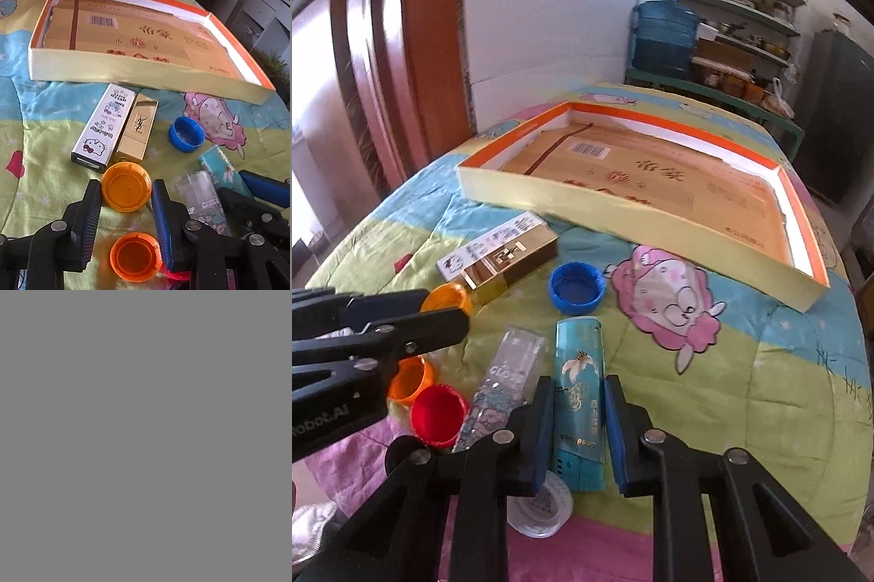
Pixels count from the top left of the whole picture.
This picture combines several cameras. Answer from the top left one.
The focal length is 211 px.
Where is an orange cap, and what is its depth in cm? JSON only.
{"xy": [127, 187], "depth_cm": 12.1}
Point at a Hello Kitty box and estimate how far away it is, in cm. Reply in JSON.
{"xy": [103, 126], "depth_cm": 15.0}
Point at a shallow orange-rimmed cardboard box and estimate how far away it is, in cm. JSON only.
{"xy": [77, 67], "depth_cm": 16.6}
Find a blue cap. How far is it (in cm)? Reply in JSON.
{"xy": [185, 133], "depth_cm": 17.8}
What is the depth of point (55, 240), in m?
0.068
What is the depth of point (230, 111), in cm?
22.2
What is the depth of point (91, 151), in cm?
13.6
